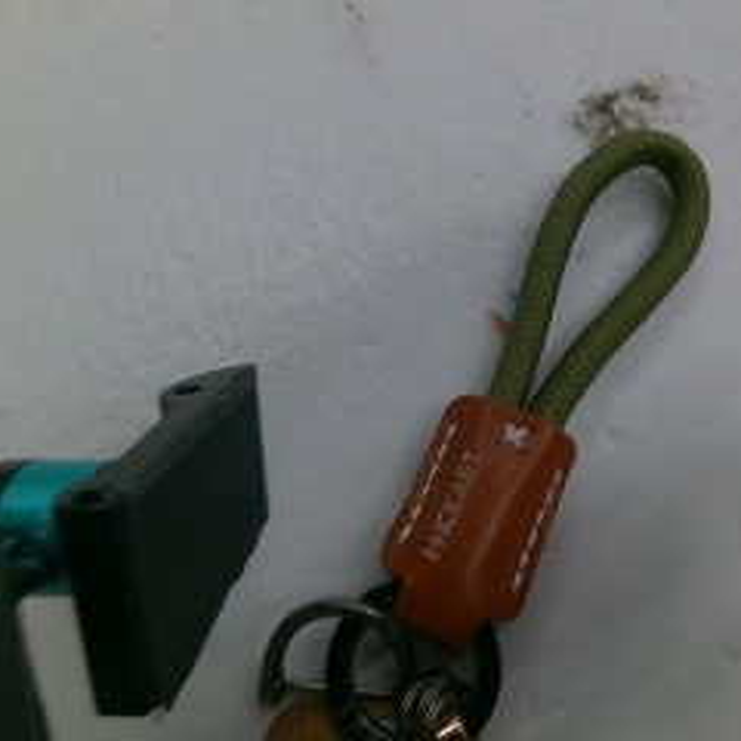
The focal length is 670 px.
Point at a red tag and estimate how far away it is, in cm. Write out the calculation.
Location: (464, 541)
Endpoints: (426, 635), (525, 412)
Size in the image = √((525 − 426)² + (635 − 412)²) = 244 px
Physical size ≈ 4.0 cm
Distance from the camera = focal length × physical size / size in the image = 670 × 4.0 / 244 = 11.0 cm
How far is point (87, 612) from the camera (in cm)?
6.3
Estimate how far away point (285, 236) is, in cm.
13.1
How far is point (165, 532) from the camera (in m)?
0.068
